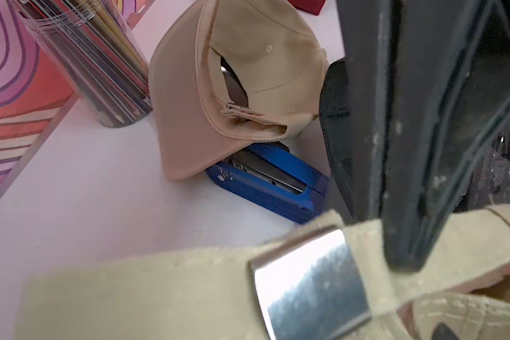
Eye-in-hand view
1. Find the true width of the beige cap at column 241, row 24. Answer in inches.
I'd put it at 9.1in.
2. How distant is the silver buckle at column 308, row 281 from the beige cap at column 241, row 24? Answer in inches.
Best guess: 16.0in.
3. What distance is the silver buckle at column 308, row 281 from the camera at? Answer in inches.
I'd estimate 2.9in.
